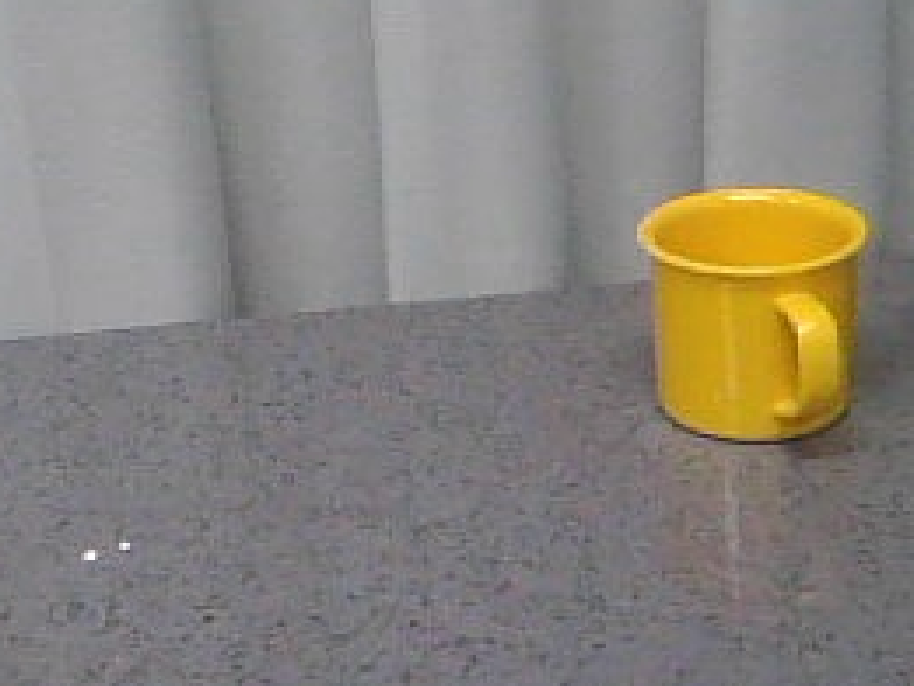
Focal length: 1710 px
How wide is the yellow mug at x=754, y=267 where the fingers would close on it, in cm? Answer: Around 6.7 centimeters across.
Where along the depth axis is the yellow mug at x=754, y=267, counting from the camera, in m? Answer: Depth: 0.622 meters.
